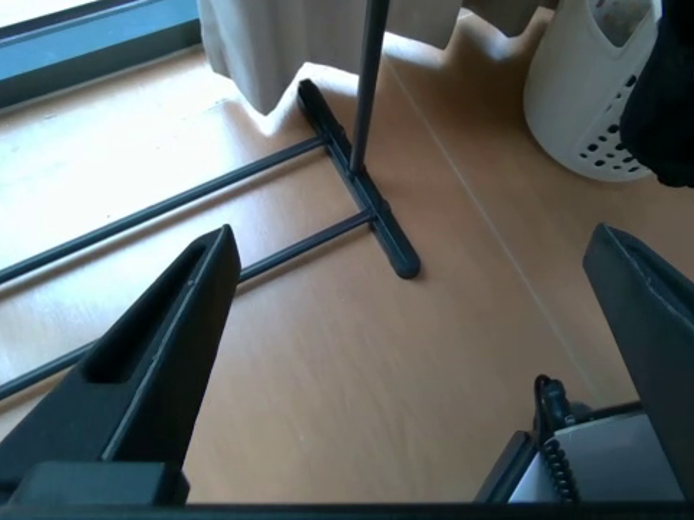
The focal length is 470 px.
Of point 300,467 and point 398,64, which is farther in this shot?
point 398,64

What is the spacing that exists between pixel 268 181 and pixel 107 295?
25.8 cm

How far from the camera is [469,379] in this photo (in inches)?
24.04

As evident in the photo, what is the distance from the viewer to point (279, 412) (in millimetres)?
587

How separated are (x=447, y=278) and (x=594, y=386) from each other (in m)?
0.25

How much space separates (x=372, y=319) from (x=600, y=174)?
16.46 inches

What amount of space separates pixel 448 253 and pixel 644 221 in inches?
13.90

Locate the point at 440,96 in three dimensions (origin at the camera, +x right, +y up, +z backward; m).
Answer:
(0.153, 0.267, -0.755)

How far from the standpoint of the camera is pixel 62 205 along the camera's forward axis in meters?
0.64

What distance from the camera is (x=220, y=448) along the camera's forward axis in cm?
58.1

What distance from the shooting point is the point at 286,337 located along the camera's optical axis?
24.43 inches

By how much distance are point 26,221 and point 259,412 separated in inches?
15.44

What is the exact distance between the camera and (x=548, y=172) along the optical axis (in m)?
0.72

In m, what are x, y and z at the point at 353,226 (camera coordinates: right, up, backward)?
(0.011, 0.048, -0.658)

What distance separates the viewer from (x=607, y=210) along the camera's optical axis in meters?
0.71

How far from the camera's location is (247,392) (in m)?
0.60

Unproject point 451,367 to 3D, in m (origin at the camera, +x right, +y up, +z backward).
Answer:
(0.140, -0.142, -0.615)

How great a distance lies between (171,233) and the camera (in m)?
0.65

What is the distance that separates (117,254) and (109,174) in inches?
4.42
